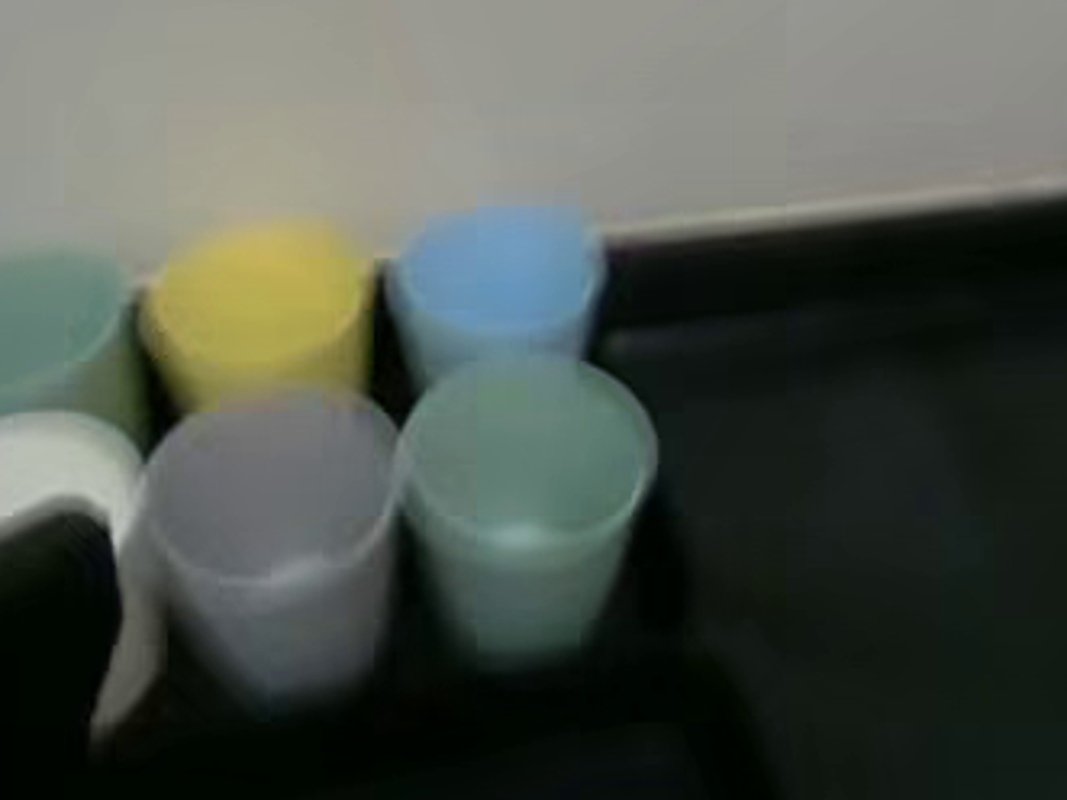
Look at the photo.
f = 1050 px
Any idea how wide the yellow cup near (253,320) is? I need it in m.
0.075 m.

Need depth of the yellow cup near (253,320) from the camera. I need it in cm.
36.5 cm.

